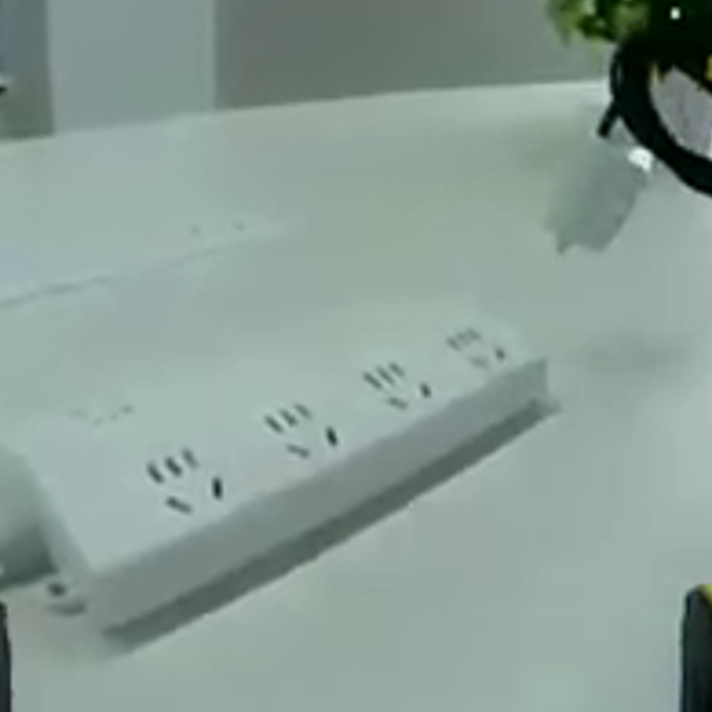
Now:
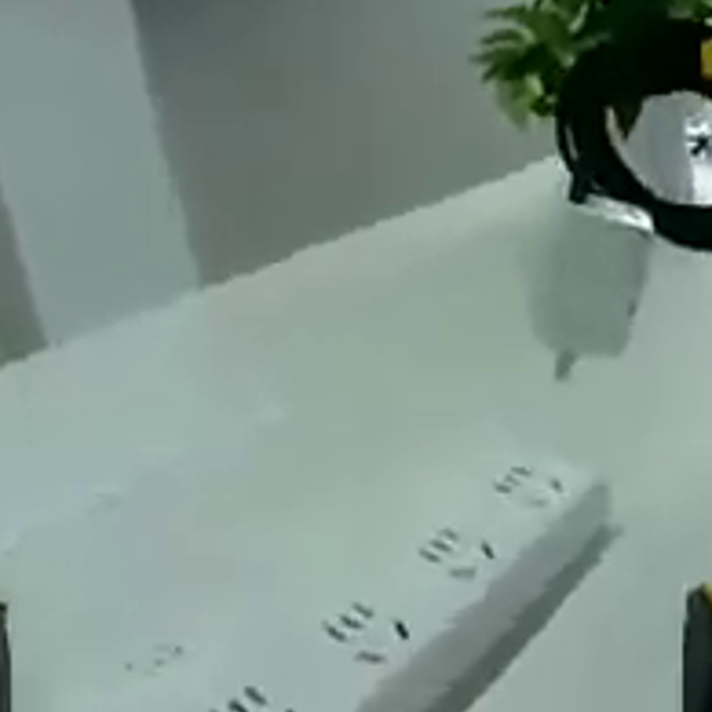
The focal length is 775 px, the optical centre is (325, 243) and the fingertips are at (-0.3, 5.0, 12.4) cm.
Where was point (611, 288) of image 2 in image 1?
[611, 196]
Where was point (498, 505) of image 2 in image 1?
[444, 356]
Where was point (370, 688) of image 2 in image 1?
[295, 477]
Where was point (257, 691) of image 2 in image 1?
[192, 455]
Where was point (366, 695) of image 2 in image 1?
[290, 482]
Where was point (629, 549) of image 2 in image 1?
[563, 425]
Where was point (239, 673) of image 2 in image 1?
[179, 436]
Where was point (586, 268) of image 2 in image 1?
[599, 173]
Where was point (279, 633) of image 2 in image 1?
[221, 413]
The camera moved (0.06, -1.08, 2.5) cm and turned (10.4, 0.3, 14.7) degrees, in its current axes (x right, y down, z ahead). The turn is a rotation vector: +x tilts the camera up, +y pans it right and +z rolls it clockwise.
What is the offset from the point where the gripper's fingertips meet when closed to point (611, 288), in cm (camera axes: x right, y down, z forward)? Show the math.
Match in image 1: (611, 196)
Lens distortion: too large to triangulate
Depth ≈ 23.2 cm
Right of the camera ≈ 9.0 cm
Down from the camera ≈ 1.4 cm
From the fingertips = (right, down, depth) − fingertips = (9.0, 1.4, 23.2) − (-0.3, 5.0, 12.4) = (9.3, -3.6, 10.8) cm
Between the fingers? no
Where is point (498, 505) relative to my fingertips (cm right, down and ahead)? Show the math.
Match in image 1: (444, 356)
Lens distortion: too large to triangulate
Depth ≈ 25.8 cm
Right of the camera ≈ 6.1 cm
Down from the camera ≈ 9.2 cm
From the fingertips = (right, down, depth) − fingertips = (6.1, 9.2, 25.8) − (-0.3, 5.0, 12.4) = (6.4, 4.2, 13.4) cm
Between the fingers? no
